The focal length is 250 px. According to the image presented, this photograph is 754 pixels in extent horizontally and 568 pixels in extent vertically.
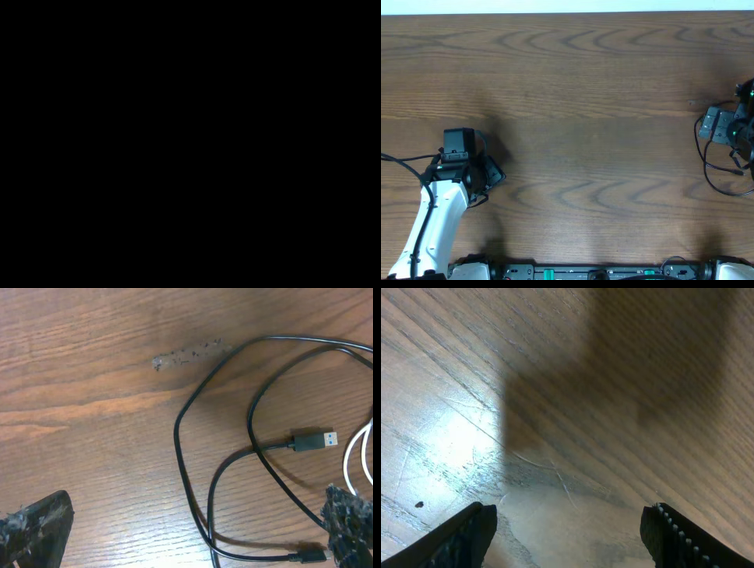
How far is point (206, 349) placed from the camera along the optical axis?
254 millimetres

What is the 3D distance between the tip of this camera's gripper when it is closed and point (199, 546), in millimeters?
155

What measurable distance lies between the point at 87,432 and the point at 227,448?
5.56 inches

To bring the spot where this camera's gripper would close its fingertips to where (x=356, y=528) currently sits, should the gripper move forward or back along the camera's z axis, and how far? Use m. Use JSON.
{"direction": "back", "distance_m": 0.019}

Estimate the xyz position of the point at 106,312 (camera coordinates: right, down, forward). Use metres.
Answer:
(-0.086, -0.124, 0.272)

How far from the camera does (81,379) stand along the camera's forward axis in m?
0.265

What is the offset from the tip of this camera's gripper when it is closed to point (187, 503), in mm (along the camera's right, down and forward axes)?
(-1, 37, 142)

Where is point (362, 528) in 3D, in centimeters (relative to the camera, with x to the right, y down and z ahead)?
(5.3, 3.0, 7.3)

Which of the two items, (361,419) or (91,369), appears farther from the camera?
(91,369)

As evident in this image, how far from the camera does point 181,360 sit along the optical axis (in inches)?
10.07

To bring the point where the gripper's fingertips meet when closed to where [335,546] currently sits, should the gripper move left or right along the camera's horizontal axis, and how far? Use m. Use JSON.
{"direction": "right", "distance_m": 0.050}

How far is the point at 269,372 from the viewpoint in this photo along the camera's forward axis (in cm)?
24.4

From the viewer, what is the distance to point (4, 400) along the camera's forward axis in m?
0.272

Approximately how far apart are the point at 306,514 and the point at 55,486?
0.241 m

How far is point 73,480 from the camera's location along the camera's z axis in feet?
0.826

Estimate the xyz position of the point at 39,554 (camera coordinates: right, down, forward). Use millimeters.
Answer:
(-47, 41, 82)

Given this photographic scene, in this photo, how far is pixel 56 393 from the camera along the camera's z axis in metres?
0.266

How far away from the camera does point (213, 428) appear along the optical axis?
24.3cm

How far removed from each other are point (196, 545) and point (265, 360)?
0.187m

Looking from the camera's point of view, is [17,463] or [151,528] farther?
[17,463]

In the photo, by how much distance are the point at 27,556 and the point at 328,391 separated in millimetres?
254

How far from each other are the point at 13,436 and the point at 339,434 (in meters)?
0.324

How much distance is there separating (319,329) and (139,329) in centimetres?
18.2

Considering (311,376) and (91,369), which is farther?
(91,369)

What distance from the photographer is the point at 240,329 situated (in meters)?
0.253
